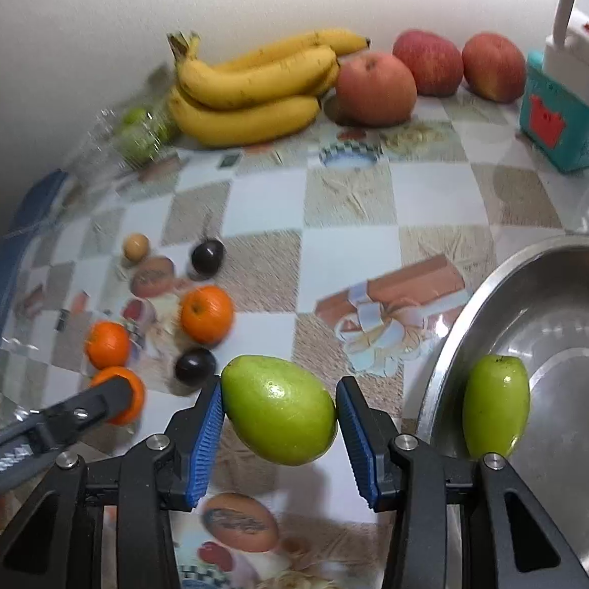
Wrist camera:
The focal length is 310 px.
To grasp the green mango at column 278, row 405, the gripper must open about 0.041 m.
